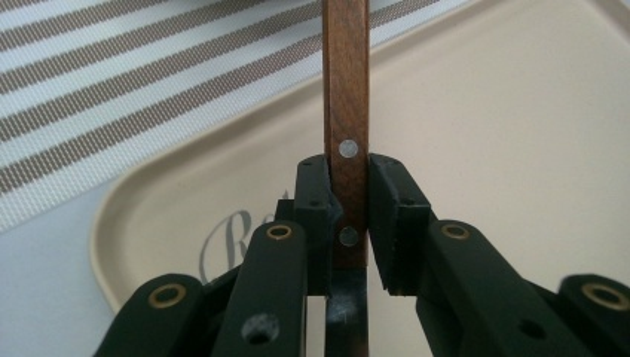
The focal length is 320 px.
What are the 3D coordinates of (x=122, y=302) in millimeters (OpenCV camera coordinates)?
(-70, 45, 117)

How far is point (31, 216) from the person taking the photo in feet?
0.43

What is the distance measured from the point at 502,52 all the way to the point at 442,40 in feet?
0.15

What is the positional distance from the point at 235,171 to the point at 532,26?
237 millimetres

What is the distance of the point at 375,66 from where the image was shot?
0.617ft

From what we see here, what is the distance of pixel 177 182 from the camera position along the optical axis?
14.5cm

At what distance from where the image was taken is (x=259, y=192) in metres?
0.15

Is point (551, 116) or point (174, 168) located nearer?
point (174, 168)

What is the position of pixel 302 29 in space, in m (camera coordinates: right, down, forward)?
(-0.008, -0.090, 0.193)

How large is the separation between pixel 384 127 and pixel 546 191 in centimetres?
10.2

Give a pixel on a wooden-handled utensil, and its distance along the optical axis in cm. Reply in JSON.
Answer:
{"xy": [345, 112], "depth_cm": 9.5}

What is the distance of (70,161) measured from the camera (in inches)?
5.61

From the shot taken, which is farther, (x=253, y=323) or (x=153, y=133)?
(x=153, y=133)

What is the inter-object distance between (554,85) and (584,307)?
0.22 m

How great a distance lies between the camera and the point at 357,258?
3.81 inches

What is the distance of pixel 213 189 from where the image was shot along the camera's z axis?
0.15 m

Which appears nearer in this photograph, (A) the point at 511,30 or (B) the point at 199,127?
(B) the point at 199,127

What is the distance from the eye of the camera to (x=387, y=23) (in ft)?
0.69
